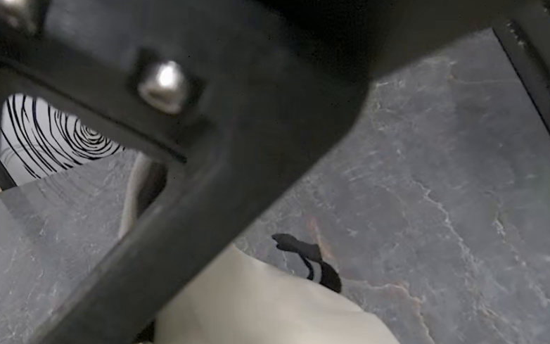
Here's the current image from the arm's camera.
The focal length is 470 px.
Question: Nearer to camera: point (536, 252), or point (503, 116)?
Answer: point (536, 252)

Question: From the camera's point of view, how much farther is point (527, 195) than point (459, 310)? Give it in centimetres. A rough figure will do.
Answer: 7

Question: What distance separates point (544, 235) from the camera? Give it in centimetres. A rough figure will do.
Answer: 36

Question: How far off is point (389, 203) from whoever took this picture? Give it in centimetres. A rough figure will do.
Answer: 42

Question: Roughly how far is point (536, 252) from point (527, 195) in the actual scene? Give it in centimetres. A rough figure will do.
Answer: 5

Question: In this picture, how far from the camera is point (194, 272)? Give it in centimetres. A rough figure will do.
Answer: 7

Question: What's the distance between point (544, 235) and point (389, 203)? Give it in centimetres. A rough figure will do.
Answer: 10

